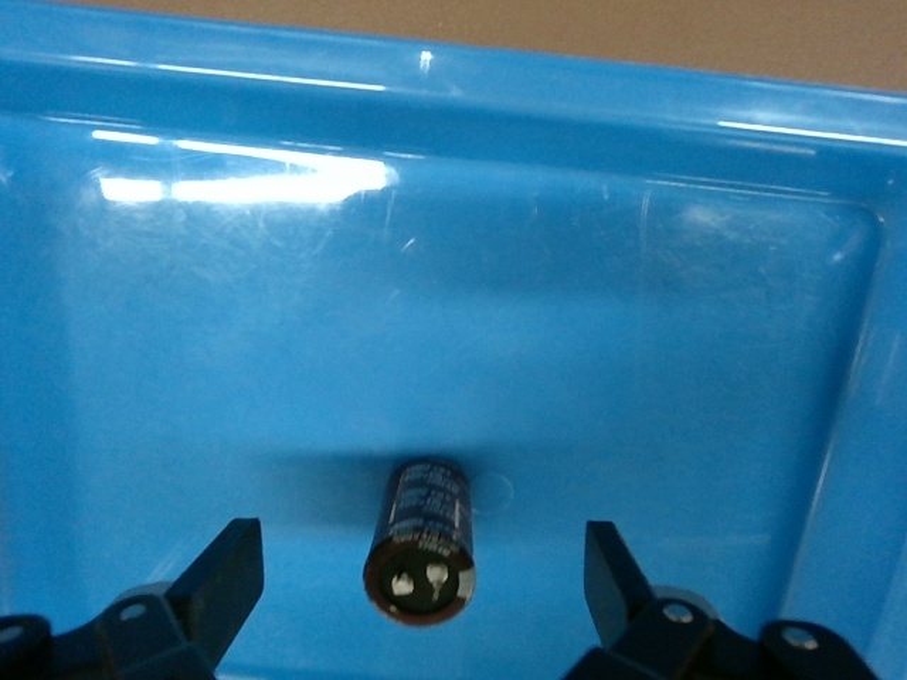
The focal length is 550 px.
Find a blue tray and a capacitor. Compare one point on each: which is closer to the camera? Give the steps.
Blue tray: at (303, 261), depth ≈ 17.1 cm
Capacitor: at (420, 567), depth ≈ 14.4 cm
Compare the depths: 14.4 < 17.1
Answer: capacitor
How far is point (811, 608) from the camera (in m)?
0.192
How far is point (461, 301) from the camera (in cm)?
17.4
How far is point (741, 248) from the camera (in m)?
0.171
